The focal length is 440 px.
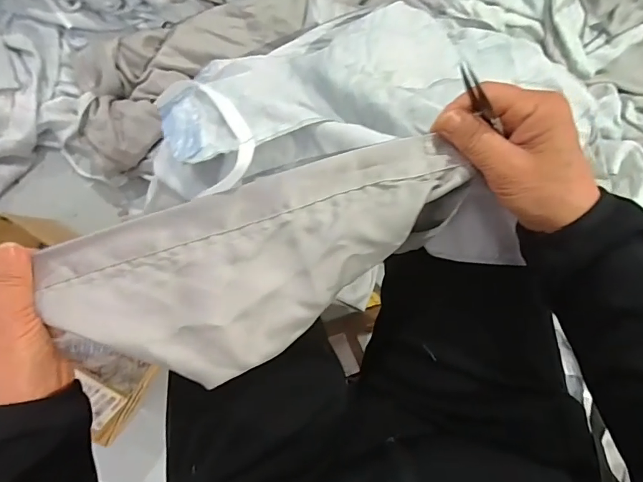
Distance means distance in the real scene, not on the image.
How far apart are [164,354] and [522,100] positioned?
0.292 m

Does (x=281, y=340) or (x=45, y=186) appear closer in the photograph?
(x=281, y=340)

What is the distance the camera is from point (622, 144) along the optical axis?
0.780 m

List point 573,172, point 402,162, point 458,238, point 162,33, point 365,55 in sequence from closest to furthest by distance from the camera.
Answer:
point 573,172, point 402,162, point 458,238, point 365,55, point 162,33

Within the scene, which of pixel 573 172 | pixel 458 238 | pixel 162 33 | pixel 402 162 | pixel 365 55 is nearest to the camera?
pixel 573 172

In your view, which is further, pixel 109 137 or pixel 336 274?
pixel 109 137

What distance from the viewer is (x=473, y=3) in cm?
72.6

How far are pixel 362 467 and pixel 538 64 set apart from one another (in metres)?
0.661

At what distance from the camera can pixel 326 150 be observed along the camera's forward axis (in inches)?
12.20

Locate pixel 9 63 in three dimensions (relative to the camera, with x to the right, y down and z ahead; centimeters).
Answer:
(-51.4, -29.3, 72.5)

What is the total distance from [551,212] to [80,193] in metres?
0.763

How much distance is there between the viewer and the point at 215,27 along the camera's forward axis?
0.708 meters

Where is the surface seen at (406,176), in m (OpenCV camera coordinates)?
(0.060, -0.045, 0.309)

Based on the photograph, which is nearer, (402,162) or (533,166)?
(533,166)

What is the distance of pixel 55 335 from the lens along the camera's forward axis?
316mm

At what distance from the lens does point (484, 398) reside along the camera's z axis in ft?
1.199

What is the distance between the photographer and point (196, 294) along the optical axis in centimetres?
30.9

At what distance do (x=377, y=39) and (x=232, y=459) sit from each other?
22.94 inches

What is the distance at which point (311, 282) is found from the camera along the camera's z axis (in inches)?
11.99

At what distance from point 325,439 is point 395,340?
11.7cm

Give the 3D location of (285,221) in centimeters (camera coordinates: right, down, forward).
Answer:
(-2.5, -1.4, 30.8)

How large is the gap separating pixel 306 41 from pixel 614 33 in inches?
21.19

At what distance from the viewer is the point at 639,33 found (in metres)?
0.789
